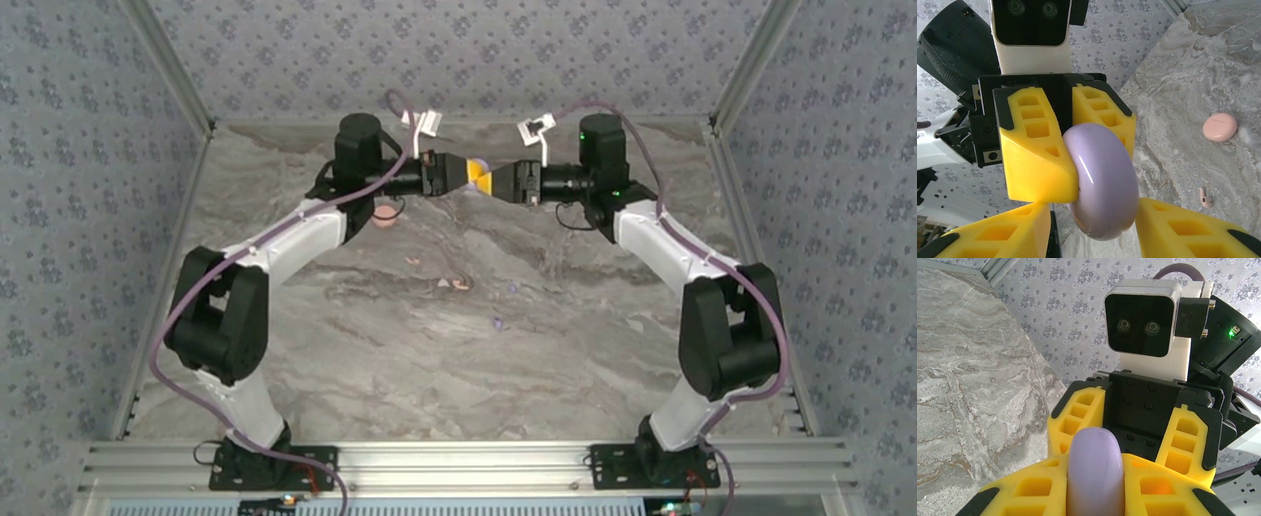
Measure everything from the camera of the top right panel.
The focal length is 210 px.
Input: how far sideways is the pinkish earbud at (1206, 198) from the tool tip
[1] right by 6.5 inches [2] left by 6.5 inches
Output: [1] right by 6.5 inches
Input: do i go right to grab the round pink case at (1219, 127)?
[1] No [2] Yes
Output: [2] Yes
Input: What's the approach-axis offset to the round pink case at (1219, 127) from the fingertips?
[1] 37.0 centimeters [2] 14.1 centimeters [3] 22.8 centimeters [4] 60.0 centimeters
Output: [3] 22.8 centimeters
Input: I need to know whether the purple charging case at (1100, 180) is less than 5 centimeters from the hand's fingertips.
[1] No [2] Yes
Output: [2] Yes
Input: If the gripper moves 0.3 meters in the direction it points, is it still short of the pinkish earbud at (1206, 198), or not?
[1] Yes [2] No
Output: [2] No
